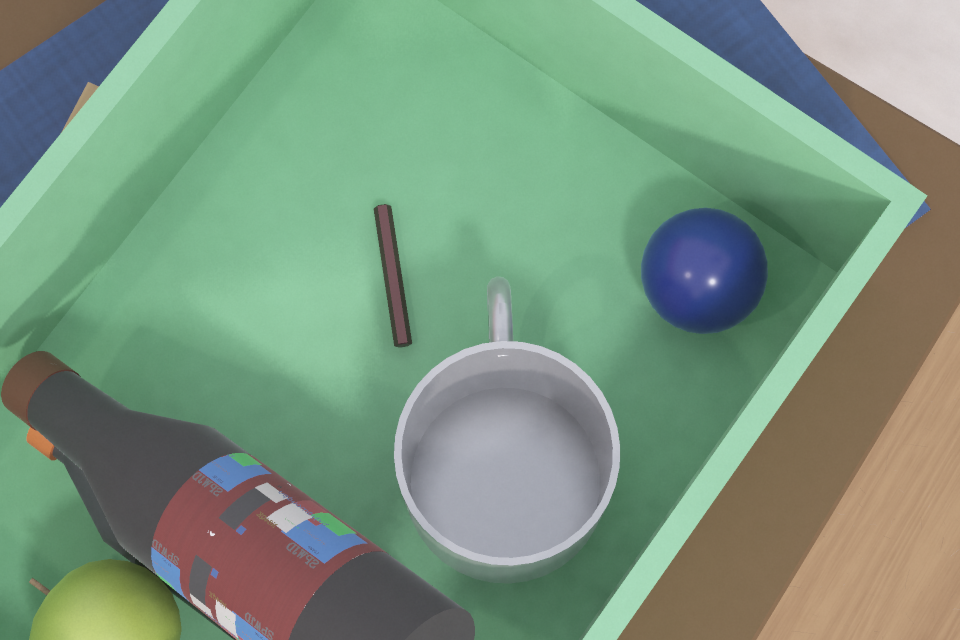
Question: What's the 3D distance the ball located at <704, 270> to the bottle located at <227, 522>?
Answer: Straight line: 9.5 inches.

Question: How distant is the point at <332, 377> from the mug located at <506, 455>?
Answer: Best guess: 3.5 inches.

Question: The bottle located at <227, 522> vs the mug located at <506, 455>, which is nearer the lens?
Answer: The bottle is nearer the lens.

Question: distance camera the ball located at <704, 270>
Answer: It's about 31.0 inches away.

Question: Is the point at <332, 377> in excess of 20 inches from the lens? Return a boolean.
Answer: True

